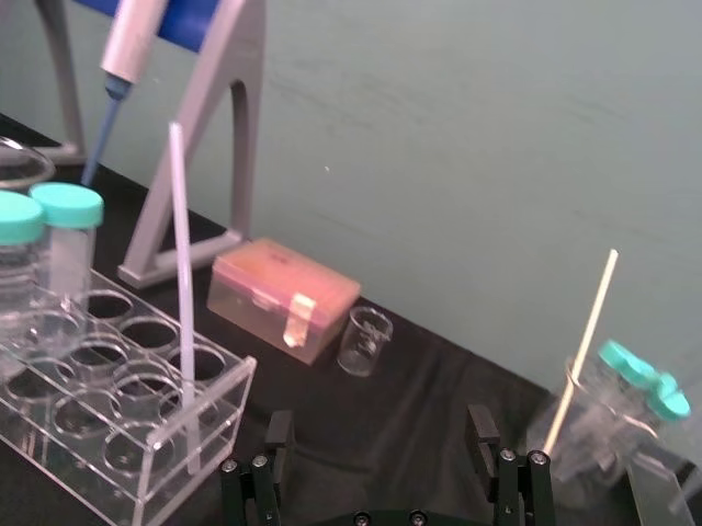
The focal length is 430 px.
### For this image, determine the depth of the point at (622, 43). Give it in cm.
58.5 centimetres.

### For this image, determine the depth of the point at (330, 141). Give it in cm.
77.0 centimetres.

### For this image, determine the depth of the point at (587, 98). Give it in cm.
61.7 centimetres.

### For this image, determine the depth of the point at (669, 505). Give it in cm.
35.7 centimetres.

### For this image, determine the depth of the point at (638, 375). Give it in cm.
29.8 centimetres.

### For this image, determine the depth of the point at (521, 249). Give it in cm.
70.8 centimetres.

